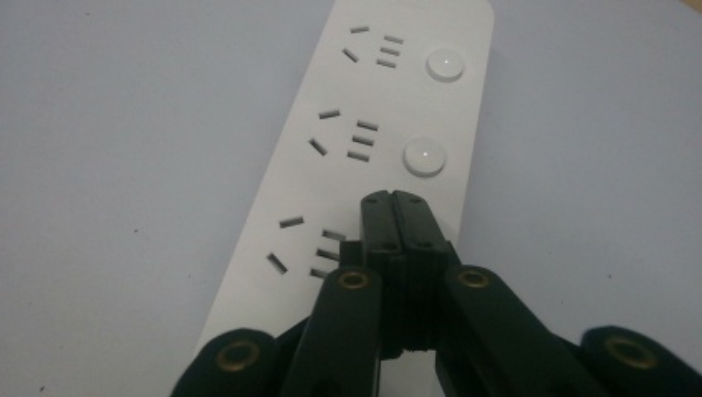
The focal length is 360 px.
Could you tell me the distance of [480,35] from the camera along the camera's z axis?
0.143 m

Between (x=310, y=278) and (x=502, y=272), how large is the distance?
0.083 m

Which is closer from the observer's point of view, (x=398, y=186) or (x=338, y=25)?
(x=398, y=186)

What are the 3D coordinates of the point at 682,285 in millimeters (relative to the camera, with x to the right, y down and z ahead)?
(137, 35, 147)

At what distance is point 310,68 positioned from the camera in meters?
0.134

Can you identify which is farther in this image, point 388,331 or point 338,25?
point 338,25

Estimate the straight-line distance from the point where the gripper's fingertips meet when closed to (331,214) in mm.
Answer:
15

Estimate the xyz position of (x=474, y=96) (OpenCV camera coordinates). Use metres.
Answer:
(0.046, -0.038, 0.133)

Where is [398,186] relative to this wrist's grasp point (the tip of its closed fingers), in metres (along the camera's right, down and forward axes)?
(0.007, -0.013, 0.003)

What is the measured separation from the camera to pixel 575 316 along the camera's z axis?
140mm

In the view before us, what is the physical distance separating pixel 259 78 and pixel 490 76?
11.3 cm

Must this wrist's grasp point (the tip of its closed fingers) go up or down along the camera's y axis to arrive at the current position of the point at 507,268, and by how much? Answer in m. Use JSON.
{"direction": "down", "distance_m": 0.020}

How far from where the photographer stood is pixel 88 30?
173mm

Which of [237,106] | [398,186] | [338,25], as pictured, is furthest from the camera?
[237,106]

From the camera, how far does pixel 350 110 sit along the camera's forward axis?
128mm

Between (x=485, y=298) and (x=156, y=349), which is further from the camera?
(x=156, y=349)

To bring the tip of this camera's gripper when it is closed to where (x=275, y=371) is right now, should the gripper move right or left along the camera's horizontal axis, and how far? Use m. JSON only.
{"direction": "left", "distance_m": 0.021}

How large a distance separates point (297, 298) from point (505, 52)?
0.531 feet

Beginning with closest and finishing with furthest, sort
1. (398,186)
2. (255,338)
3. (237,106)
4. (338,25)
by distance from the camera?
(255,338) → (398,186) → (338,25) → (237,106)

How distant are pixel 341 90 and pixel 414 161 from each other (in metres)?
0.038

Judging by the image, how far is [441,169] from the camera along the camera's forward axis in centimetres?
12.1

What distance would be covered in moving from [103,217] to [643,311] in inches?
8.61

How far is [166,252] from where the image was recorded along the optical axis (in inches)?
5.48

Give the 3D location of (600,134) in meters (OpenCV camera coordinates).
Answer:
(0.119, -0.031, 0.169)

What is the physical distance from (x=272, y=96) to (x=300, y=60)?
0.96 inches

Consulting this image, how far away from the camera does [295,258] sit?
4.29 inches

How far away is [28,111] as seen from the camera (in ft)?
0.513
